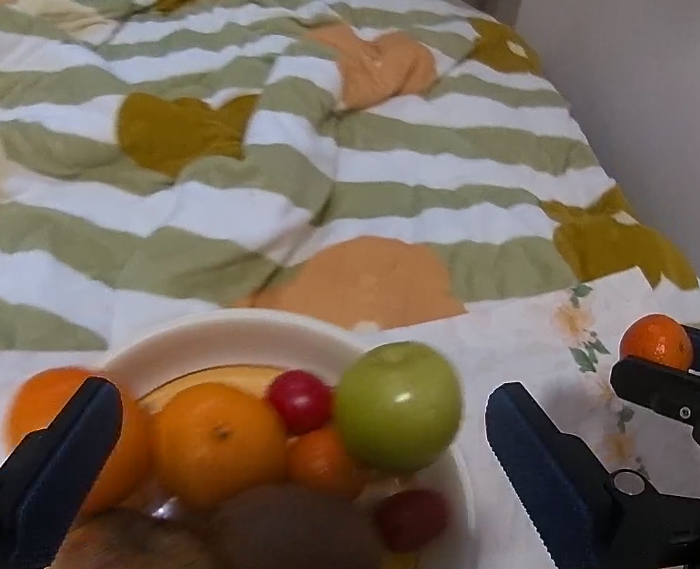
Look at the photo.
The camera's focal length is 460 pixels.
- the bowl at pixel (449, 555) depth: 18.7 cm
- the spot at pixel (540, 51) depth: 102.3 cm
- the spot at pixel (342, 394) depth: 17.9 cm
